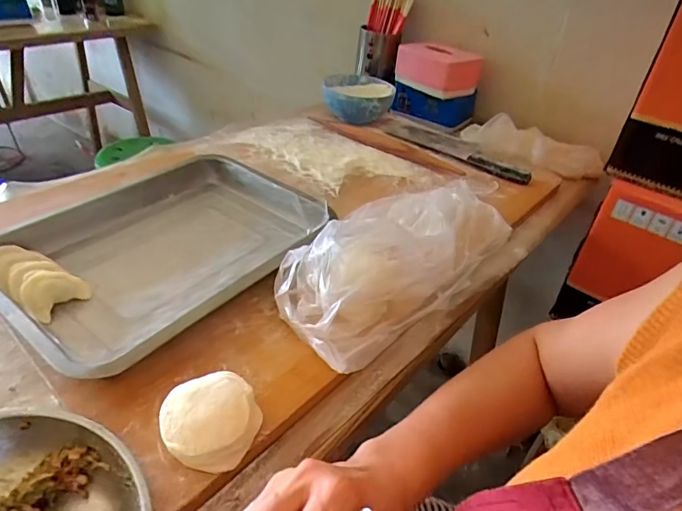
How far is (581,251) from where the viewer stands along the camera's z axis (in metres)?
0.700

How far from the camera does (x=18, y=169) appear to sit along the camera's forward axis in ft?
6.625

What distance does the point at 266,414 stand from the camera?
381 mm

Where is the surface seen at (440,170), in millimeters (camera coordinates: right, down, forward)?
(168, -143, 764)

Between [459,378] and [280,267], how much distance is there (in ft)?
0.689

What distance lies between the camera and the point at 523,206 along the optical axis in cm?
68.9

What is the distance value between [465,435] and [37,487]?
1.021ft

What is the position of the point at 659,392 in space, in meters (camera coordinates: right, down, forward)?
(0.165, 0.071, 0.235)

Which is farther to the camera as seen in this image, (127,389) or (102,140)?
(102,140)

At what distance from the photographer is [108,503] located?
1.067 ft

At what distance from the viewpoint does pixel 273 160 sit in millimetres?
750

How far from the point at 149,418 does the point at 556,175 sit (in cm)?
72.1

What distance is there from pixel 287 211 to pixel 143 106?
1534mm

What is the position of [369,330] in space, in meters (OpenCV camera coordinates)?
(0.028, 0.076, 0.457)

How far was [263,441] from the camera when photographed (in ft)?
1.201

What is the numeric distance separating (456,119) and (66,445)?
32.73 inches

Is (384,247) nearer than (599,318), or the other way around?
(599,318)

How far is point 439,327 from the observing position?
1.664ft

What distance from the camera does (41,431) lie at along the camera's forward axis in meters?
0.342

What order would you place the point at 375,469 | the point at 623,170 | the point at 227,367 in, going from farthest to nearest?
1. the point at 623,170
2. the point at 227,367
3. the point at 375,469

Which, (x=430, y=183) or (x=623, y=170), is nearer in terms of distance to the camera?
(x=623, y=170)

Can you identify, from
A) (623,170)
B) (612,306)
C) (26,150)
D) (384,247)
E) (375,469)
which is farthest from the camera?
(26,150)

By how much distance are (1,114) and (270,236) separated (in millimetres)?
1574
